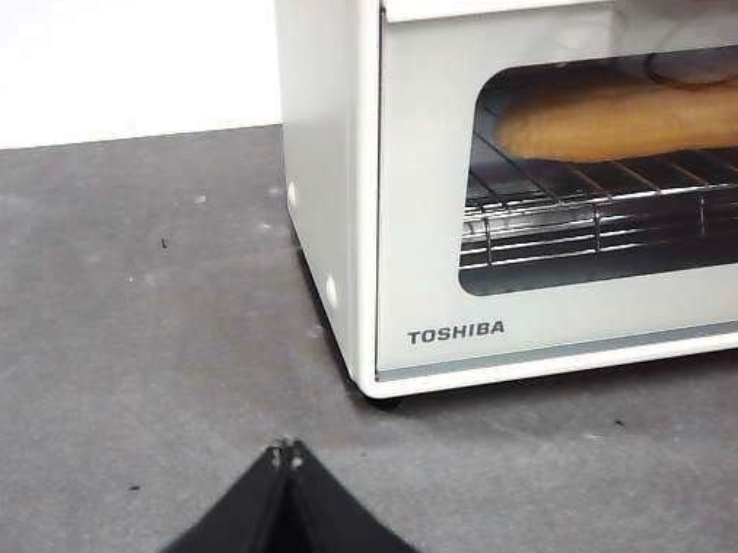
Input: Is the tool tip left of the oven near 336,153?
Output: Yes.
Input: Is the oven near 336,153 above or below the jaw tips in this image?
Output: Above.
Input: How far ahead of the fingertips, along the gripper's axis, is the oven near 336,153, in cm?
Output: 16.0
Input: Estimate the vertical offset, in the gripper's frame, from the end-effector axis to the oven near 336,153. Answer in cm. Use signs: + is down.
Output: -4.5
